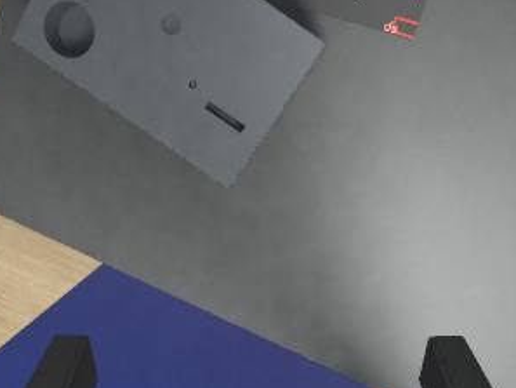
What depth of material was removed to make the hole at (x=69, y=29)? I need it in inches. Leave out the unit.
0.8

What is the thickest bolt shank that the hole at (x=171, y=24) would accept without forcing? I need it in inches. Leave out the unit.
0.5

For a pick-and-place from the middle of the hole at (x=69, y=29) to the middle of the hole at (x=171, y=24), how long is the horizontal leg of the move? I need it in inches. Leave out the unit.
2.8

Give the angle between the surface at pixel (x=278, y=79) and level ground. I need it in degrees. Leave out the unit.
0

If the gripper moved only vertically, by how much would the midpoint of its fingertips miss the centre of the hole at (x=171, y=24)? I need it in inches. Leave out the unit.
5.1

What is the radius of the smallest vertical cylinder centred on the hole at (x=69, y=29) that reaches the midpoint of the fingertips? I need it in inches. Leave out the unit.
7.3

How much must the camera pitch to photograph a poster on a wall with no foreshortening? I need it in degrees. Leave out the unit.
74

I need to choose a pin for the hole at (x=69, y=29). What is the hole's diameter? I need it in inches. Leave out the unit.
1.4

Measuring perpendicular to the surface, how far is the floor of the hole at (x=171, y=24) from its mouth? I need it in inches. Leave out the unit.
0.2

